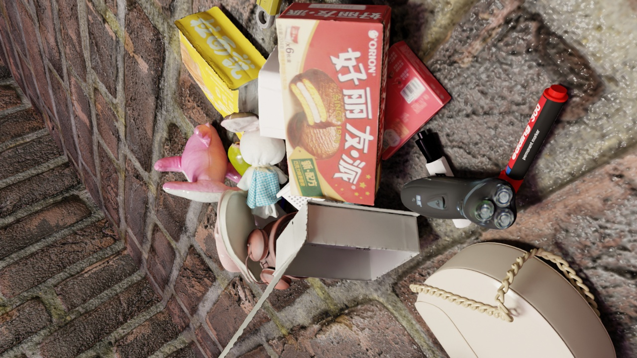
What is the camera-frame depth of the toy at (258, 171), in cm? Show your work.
Edges: (248, 112), (275, 217)
Actual span across the view ≈ 18.7 cm
Span in pixels = √((275 − 248)² + (217 − 112)²) = 108 px
Focal length ≈ 460 px
Depth = focal length × actual span ÷ span in pixels = 460 × 18.7 ÷ 108 = 79.6 cm
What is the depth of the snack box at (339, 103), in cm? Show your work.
Edges: (334, 3), (321, 198)
Actual span across the view ≈ 23.1 cm
Span in pixels = √((334 − 321)² + (198 − 3)²) = 195 px
Depth = focal length × actual span ÷ span in pixels = 460 × 23.1 ÷ 195 = 54.5 cm
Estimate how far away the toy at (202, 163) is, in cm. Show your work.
Edges: (199, 124), (234, 189)
Actual span across the view ≈ 14.8 cm
Span in pixels = √((234 − 199)² + (189 − 124)²) = 74 px
Depth = focal length × actual span ÷ span in pixels = 460 × 14.8 ÷ 74 = 92.0 cm
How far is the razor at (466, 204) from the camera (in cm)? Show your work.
Edges: (401, 201), (515, 204)
Actual span across the view ≈ 12.6 cm
Span in pixels = √((515 − 401)² + (204 − 201)²) = 114 px
Depth = focal length × actual span ÷ span in pixels = 460 × 12.6 ÷ 114 = 50.8 cm
